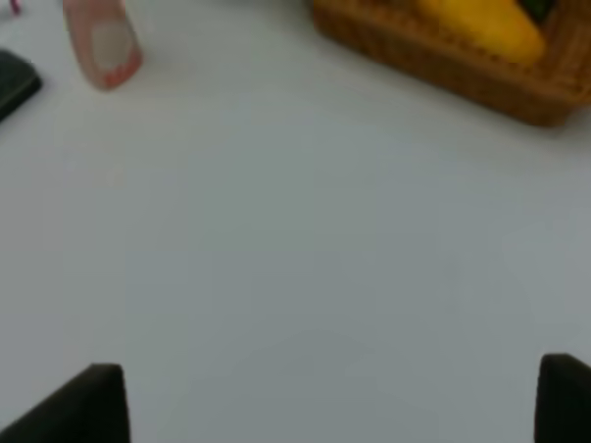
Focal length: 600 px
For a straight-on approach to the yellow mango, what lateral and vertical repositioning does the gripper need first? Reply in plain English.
Slide 150 mm right and 45 mm up.
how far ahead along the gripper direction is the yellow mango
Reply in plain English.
395 mm along the approach axis.
